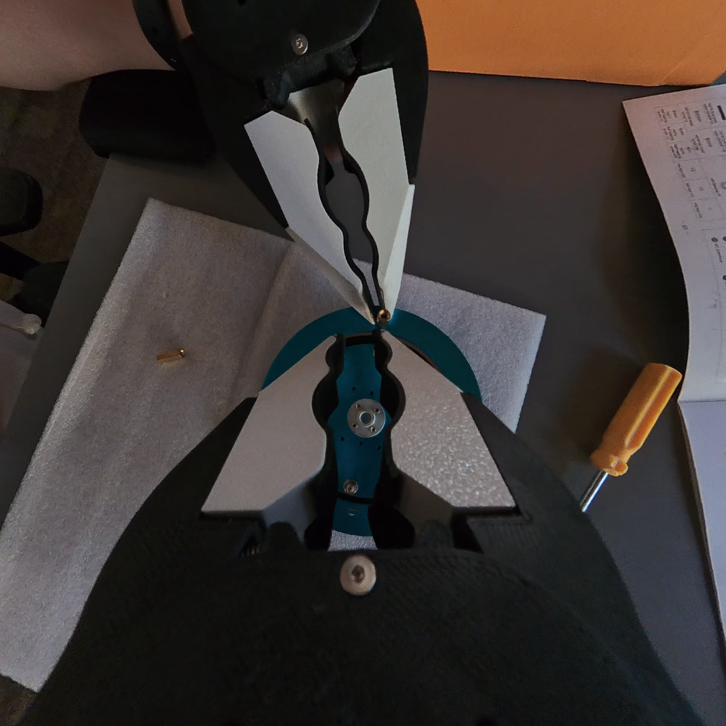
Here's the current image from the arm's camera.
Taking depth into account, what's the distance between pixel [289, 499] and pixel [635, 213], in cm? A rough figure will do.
27cm or so.
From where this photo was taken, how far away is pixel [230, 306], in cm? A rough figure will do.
20cm or so.
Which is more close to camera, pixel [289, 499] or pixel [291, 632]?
Pixel [291, 632] is nearer the lens.
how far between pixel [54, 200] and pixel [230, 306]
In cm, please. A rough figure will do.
Estimated: 141cm.
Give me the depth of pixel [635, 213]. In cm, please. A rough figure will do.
About 20cm.
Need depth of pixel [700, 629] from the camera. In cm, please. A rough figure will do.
Roughly 16cm from the viewpoint.
